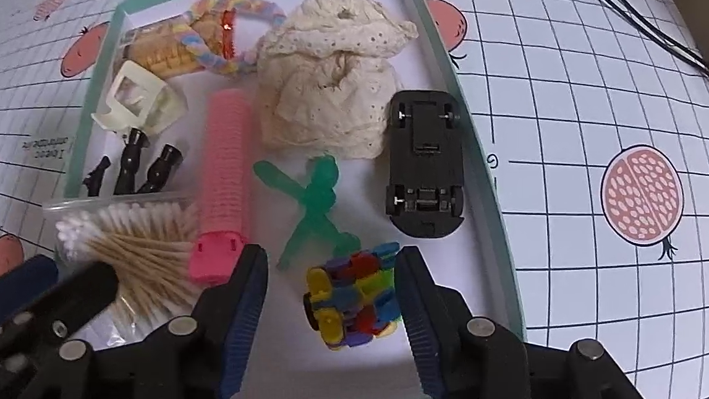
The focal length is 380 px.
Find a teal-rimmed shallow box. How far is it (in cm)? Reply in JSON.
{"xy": [297, 381], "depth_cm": 15.5}
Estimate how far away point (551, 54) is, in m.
0.219
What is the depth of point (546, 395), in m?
0.060
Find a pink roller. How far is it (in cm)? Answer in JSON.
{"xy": [225, 180], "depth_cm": 18.0}
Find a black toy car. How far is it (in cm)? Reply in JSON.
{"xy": [424, 194], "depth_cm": 16.6}
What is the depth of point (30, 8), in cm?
38.9
